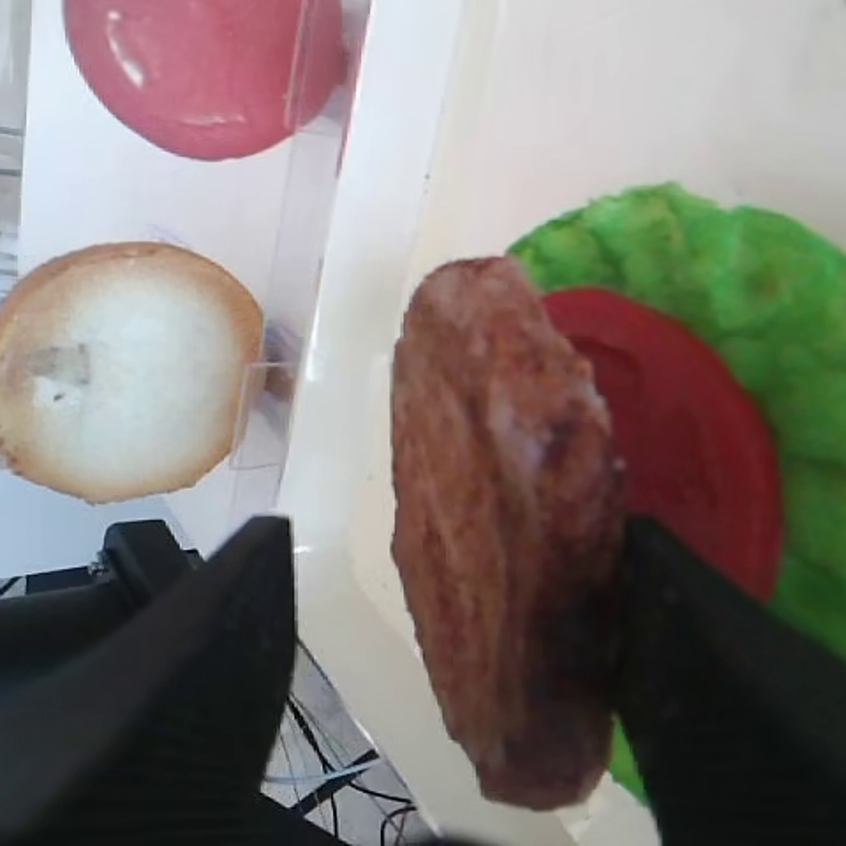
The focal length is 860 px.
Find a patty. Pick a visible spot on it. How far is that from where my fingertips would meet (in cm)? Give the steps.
Where the fingertips would meet: at (449, 571), depth ≈ 12.2 cm
Patty: at (501, 529), depth ≈ 11.4 cm
Ahead = object depth − fingertip depth = 11.4 − 12.2 = -0.8 cm
Right of the fingertips ≈ 0.7 cm
Down from the fingertips ≈ -0.7 cm
Total distance = √(ahead² + right² + down²) = √((-0.8)² + 0.7² + (-0.7)²) = 1.3 cm
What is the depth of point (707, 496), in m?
0.146
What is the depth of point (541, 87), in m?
0.211
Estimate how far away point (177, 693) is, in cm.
7.6
